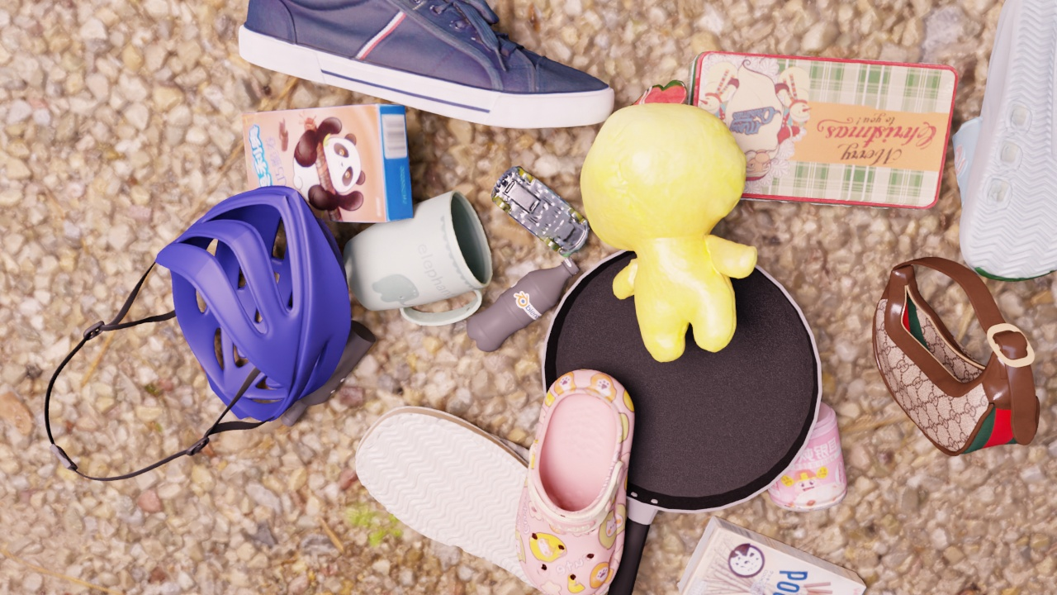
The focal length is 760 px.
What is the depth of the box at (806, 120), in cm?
60.9
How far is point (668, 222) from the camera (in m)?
0.517
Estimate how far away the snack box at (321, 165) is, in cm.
60.1
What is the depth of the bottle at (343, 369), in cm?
67.3
